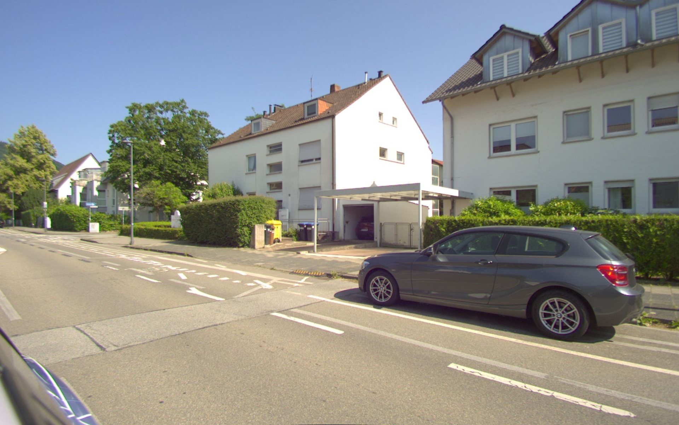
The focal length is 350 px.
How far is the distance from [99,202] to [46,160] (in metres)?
36.2

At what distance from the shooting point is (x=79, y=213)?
38.0 m

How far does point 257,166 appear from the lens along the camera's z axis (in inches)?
1059

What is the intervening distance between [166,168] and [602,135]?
39706 mm

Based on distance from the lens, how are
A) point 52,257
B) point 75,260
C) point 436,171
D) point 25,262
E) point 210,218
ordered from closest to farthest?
point 25,262
point 75,260
point 52,257
point 210,218
point 436,171

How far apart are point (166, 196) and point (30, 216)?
46.5 metres

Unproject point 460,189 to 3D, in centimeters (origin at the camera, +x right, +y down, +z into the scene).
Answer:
(531, -89, 1481)

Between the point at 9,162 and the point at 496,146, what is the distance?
287 feet

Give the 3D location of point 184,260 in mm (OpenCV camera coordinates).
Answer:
(-4641, 1486, 10938)

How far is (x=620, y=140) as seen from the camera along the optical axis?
12524 millimetres

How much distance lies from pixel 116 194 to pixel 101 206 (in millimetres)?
4691

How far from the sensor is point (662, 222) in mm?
7599

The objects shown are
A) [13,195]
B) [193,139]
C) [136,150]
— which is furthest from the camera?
[13,195]

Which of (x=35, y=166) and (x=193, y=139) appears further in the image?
(x=35, y=166)

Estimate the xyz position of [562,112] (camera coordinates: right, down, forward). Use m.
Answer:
(8.90, -3.75, 13.73)

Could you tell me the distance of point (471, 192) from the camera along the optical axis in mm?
15987

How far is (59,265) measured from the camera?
9581mm

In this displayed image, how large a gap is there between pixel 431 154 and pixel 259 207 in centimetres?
1906

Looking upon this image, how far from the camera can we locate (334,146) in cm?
2164

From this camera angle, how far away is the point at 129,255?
480 inches

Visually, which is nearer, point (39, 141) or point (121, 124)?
point (121, 124)

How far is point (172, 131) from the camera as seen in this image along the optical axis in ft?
128
